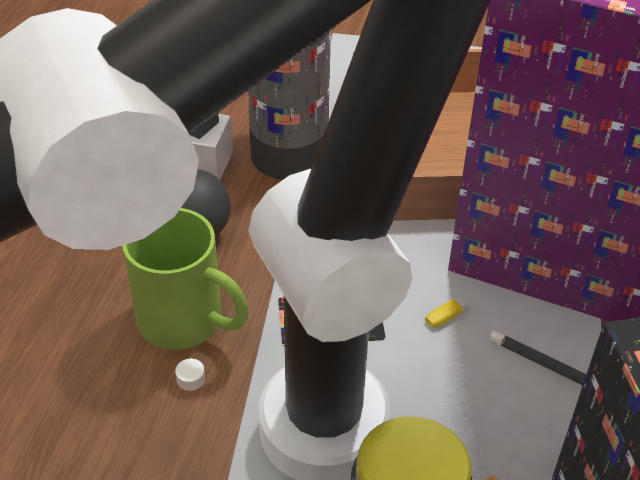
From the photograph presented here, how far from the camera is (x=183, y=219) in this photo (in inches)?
32.34

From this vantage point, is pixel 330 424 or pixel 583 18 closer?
pixel 583 18

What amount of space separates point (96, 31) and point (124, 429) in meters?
0.409

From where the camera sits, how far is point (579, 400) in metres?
0.680

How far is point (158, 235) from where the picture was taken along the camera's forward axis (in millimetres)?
832

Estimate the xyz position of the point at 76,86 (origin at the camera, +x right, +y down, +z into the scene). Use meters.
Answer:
(-0.100, -0.063, 0.417)

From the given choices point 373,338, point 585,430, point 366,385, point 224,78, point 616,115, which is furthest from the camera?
point 373,338

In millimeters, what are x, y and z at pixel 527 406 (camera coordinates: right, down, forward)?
(163, 131, 799)

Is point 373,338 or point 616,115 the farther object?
point 373,338

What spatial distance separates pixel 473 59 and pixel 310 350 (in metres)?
0.483

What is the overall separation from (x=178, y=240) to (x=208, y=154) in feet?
0.442

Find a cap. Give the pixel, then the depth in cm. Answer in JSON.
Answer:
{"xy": [190, 374], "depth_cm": 80.2}

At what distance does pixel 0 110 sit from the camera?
434 mm

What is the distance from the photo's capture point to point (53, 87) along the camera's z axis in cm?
42.0

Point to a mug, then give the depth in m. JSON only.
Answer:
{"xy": [181, 293], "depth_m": 0.787}

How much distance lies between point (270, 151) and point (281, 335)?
198 millimetres

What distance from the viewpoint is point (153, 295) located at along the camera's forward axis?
788 mm

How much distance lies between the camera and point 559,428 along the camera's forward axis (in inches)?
30.92

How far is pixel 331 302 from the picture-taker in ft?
1.979
